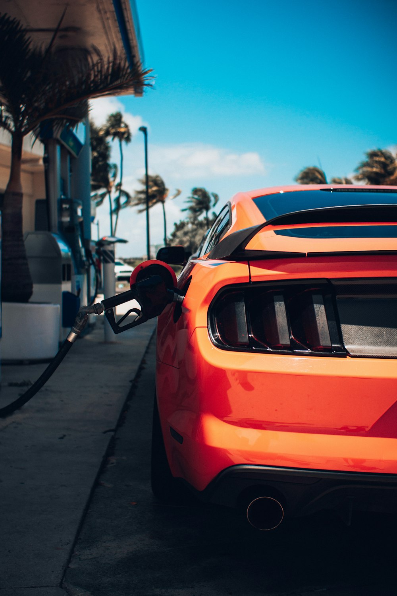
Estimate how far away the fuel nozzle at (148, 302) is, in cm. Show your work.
Edge pixels: (110, 326), (180, 289)
True size ≈ 35.2 cm
Size in pixels = √((180 - 110)² + (326 - 289)²) = 79 px
Focal length ≈ 580 px
Depth = focal length · true size / size in pixels = 580 · 35.2 / 79 = 258.4 cm
